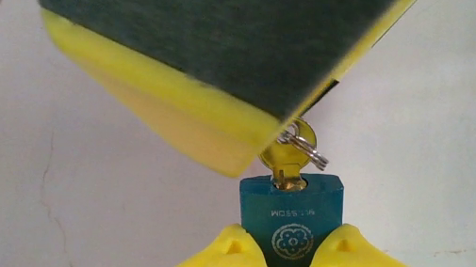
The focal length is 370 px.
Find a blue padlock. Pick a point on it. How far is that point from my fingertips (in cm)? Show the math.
Where the fingertips would meet: pixel (291, 253), depth ≈ 9.4 cm
Blue padlock: pixel (289, 224), depth ≈ 8.4 cm
Forward = object depth - fingertip depth = 8.4 - 9.4 = -1.0 cm
Right of the fingertips ≈ 0.0 cm
Down from the fingertips ≈ -1.0 cm
Straight-line distance = sqrt(forward^2 + right^2 + down^2) = sqrt((-1.0)^2 + 0.0^2 + (-1.0)^2) = 1.4 cm
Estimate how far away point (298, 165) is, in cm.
8.8
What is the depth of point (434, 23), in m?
0.231
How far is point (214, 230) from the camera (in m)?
0.243
